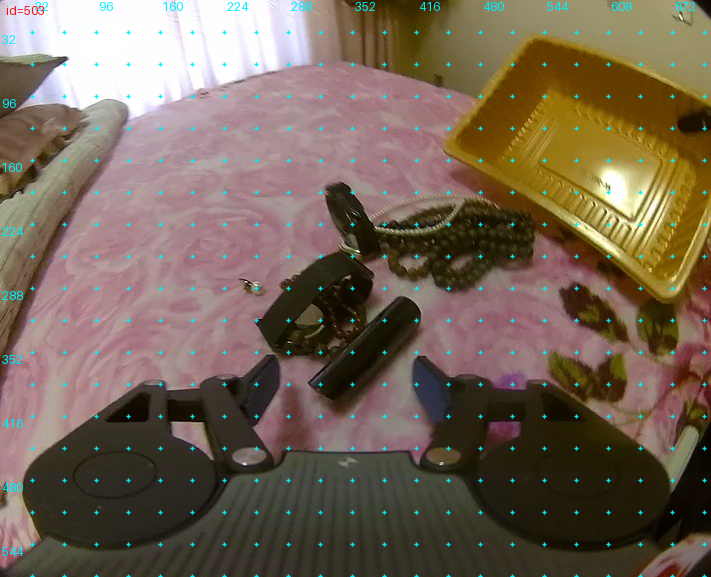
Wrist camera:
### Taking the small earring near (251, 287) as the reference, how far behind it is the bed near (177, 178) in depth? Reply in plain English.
by 19.5 centimetres

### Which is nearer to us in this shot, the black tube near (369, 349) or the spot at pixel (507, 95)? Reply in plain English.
The black tube near (369, 349) is the nearer one.

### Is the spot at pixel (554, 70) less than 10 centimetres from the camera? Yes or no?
no

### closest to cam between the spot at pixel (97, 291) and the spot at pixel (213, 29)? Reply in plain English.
Going with the spot at pixel (97, 291).

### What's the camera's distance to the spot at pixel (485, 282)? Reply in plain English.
Estimated at 21.8 centimetres.

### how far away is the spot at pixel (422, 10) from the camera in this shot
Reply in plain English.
About 146.0 centimetres.

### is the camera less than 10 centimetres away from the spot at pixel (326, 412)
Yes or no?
no

